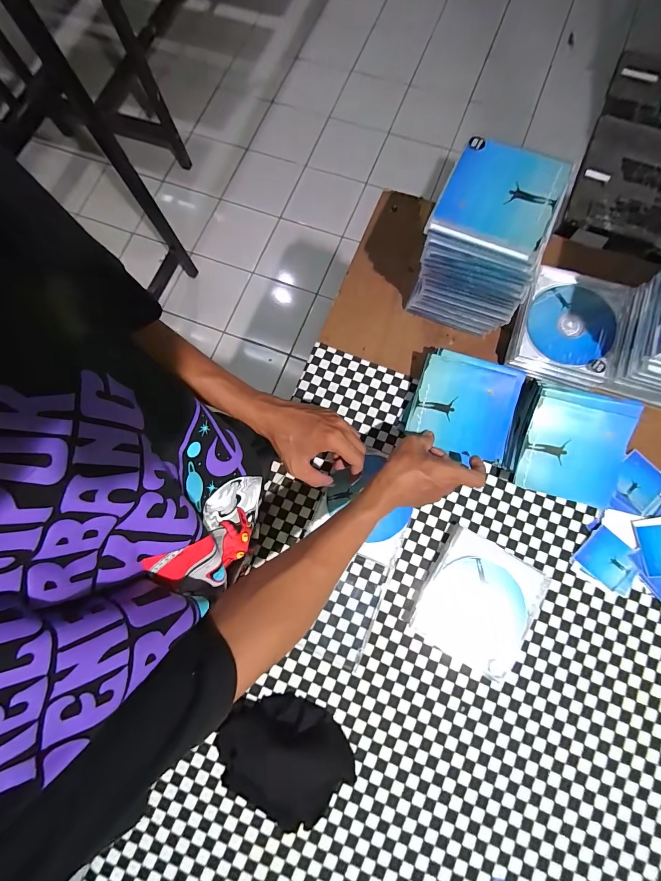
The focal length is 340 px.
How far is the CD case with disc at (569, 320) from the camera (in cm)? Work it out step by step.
Edge pixels: (582, 275), (553, 382)
Real span ≈ 15.1 cm
Span in pixels = √((582 − 553)² + (382 − 275)²) = 111 px
Distance from the camera = focal length × real span / span in pixels = 340 × 15.1 / 111 = 46.3 cm
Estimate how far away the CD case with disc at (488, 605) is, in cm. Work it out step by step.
Edge pixels: (510, 553), (452, 661)
Real span ≈ 15.4 cm
Span in pixels = √((510 − 452)² + (661 − 553)²) = 123 px
Distance from the camera = focal length × real span / span in pixels = 340 × 15.4 / 123 = 42.6 cm
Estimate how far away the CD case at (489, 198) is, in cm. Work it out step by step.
Edge pixels: (446, 181), (557, 215)
Real span ≈ 12.8 cm
Span in pixels = √((557 − 446)² + (215 − 181)²) = 116 px
Distance from the camera = focal length × real span / span in pixels = 340 × 12.8 / 116 = 37.5 cm
